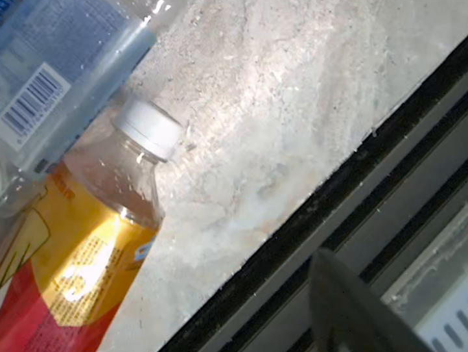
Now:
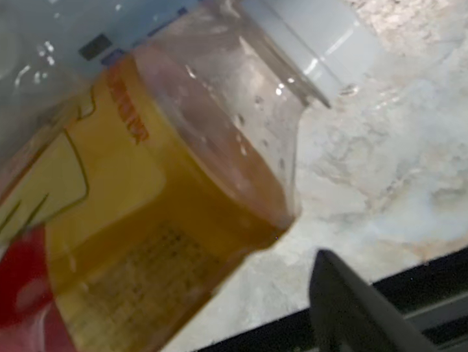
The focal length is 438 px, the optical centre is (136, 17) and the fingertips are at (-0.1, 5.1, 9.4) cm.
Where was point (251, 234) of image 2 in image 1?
[138, 233]
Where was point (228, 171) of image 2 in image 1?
[119, 203]
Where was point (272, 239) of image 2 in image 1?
[153, 234]
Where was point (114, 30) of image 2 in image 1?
[48, 155]
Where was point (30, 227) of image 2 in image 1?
[22, 264]
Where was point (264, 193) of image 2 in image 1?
[142, 210]
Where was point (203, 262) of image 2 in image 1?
[114, 253]
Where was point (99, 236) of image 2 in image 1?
[59, 255]
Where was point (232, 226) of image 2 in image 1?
[125, 229]
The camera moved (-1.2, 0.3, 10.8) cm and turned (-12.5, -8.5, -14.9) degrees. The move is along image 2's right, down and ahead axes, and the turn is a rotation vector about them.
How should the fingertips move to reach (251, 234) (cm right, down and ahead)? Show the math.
Match in image 1: (138, 233)
Lens distortion: small, but non-square pixels can throw off triangulation
Depth by eye ≈ 8.7 cm
Right of the camera ≈ 2.3 cm
Down from the camera ≈ 4.0 cm
From the fingertips = (right, down, depth) − fingertips = (2.3, 4.0, 8.7) − (-0.1, 5.1, 9.4) = (2.4, -1.1, -0.7) cm
Would the fingertips close on that exact spot? maybe
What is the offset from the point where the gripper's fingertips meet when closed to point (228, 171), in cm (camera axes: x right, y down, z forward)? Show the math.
Match in image 1: (119, 203)
Lens distortion: small, but non-square pixels can throw off triangulation
Depth by eye ≈ 8.8 cm
Right of the camera ≈ 1.9 cm
Down from the camera ≈ 2.9 cm
From the fingertips = (right, down, depth) − fingertips = (1.9, 2.9, 8.8) − (-0.1, 5.1, 9.4) = (2.0, -2.2, -0.6) cm
Would the fingertips close on that exact spot? no
